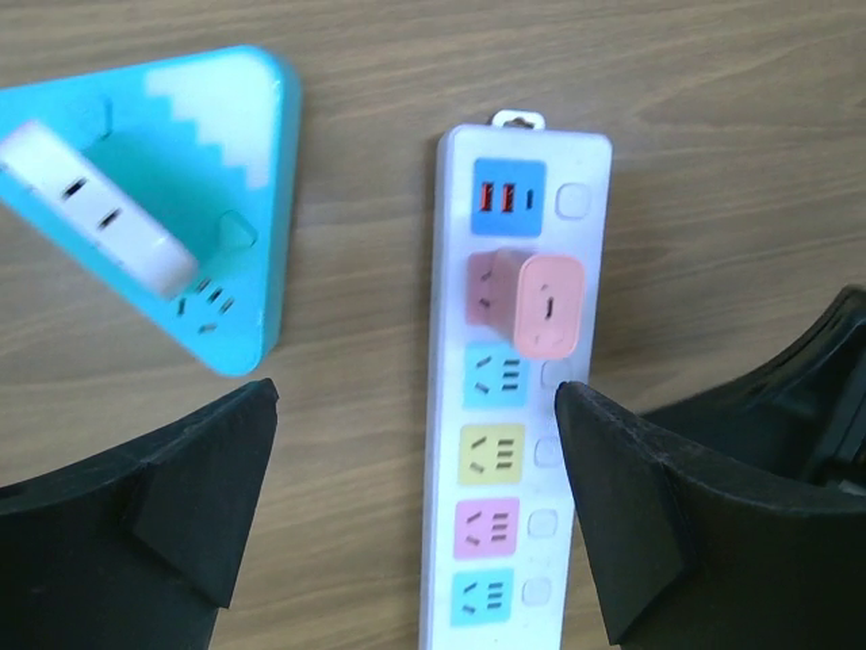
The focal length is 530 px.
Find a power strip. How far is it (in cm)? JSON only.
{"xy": [521, 188], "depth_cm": 23.9}
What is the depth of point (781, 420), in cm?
17.7
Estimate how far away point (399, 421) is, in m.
0.287
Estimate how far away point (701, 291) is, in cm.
30.1
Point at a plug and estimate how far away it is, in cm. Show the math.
Pixel: (41, 161)
Endpoints: (79, 232), (115, 186)
Size in the image = sqrt((115 - 79)^2 + (232 - 186)^2) = 58 px
True size ≈ 1.7 cm
Depth = focal length * true size / size in the image = 530 * 1.7 / 58 = 15.5 cm
